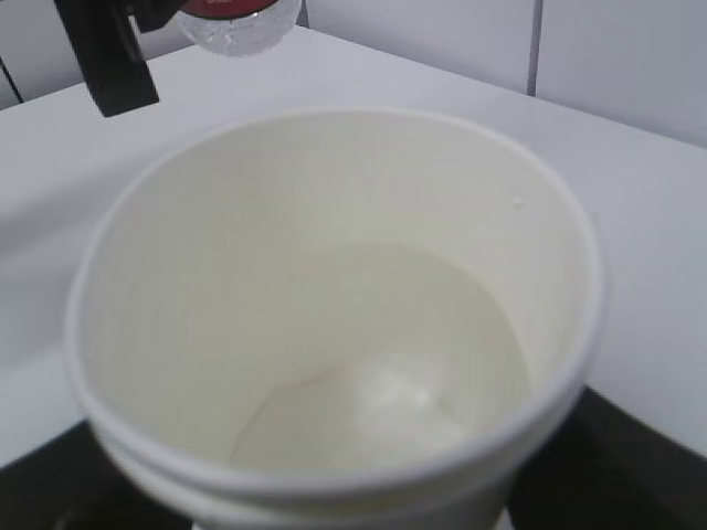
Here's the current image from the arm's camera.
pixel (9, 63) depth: 0.60 metres
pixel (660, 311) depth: 0.24 metres
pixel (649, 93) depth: 0.35 metres
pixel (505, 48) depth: 0.42 metres
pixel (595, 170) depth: 0.33 metres
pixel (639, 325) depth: 0.23 metres
